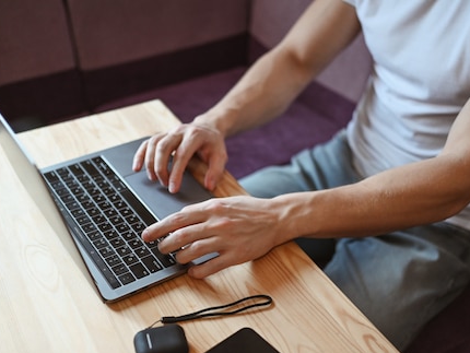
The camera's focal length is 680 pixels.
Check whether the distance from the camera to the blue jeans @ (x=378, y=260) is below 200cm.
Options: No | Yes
Yes
